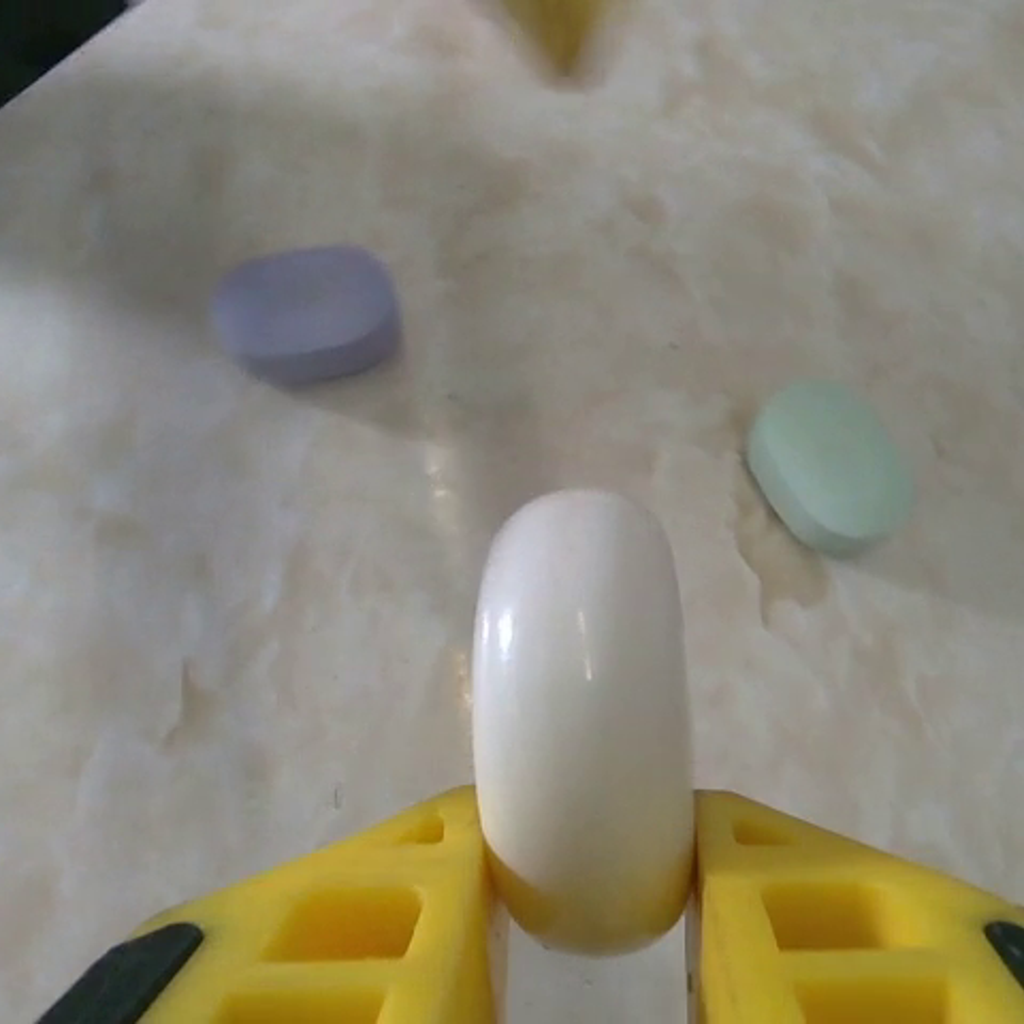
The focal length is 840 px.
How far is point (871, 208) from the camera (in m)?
0.34
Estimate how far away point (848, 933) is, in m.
0.07
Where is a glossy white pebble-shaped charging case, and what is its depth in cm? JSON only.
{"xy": [581, 683], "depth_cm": 7.2}
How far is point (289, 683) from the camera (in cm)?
25.4
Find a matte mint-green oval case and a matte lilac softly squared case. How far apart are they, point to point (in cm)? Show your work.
Matte mint-green oval case: pixel (828, 466), depth ~ 27.0 cm
Matte lilac softly squared case: pixel (304, 314), depth ~ 26.8 cm
Gap in the image plane ~ 17.5 cm
Depth gap = 27.0 - 26.8 = 0.2 cm
Distance = sqrt(gap in the image plane**2 + depth gap**2) = sqrt(17.5**2 + 0.2**2) = 17.5 cm
